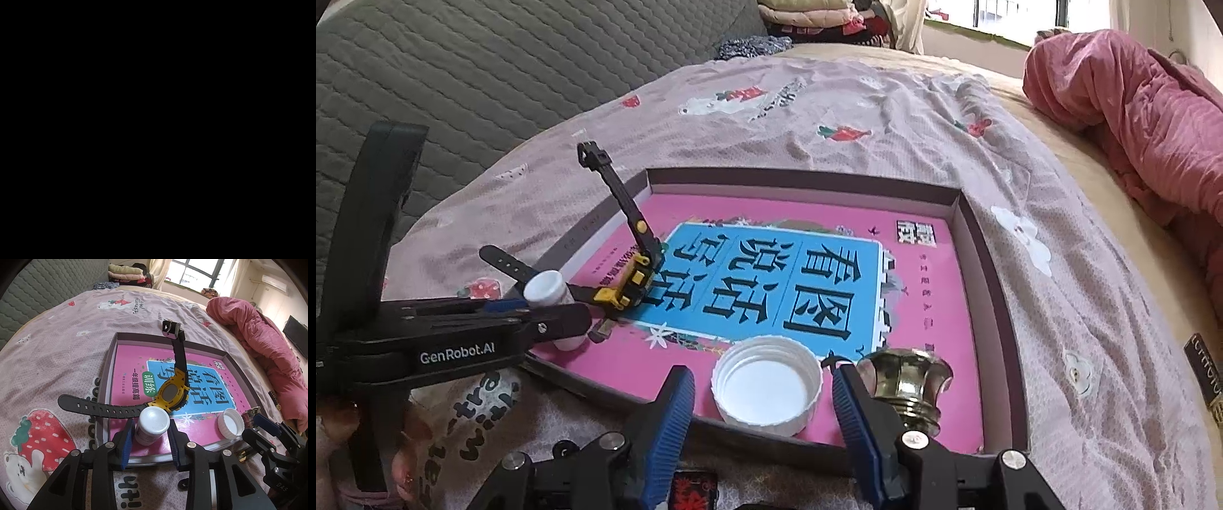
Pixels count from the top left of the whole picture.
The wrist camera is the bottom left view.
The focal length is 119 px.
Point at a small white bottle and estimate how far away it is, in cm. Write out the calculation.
Pixel: (153, 426)
Edge pixels: (137, 421), (165, 431)
Size in pixels = √((165 − 137)² + (431 − 421)²) = 30 px
True size ≈ 2.5 cm
Distance = focal length × true size ÷ size in pixels = 119 × 2.5 ÷ 30 = 9.9 cm
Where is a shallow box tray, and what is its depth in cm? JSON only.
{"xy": [112, 351], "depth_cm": 18.9}
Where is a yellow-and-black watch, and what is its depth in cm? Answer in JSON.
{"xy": [171, 394], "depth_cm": 14.6}
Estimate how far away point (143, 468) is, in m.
0.110
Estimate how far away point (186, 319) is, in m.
0.450
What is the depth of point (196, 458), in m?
0.062
